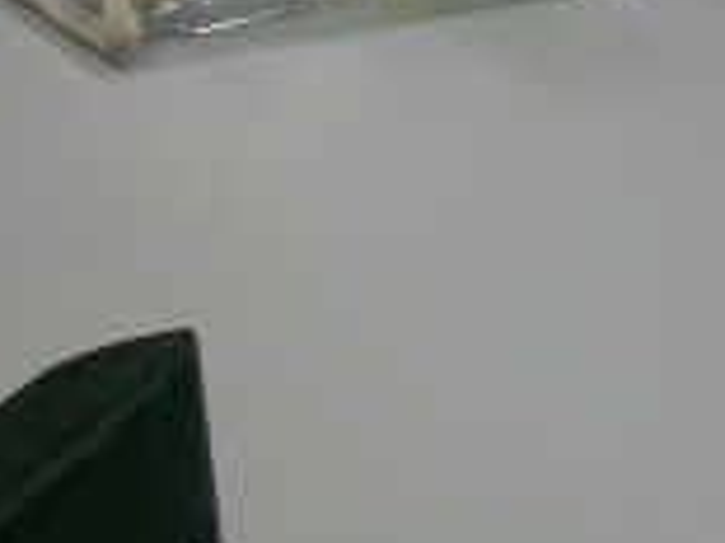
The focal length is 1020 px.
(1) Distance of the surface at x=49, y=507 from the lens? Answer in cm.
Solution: 7.1 centimeters.
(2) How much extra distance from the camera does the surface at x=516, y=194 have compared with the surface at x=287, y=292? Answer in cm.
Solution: 4.6 centimeters.
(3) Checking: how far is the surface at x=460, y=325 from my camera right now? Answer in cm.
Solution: 24.7 centimeters.
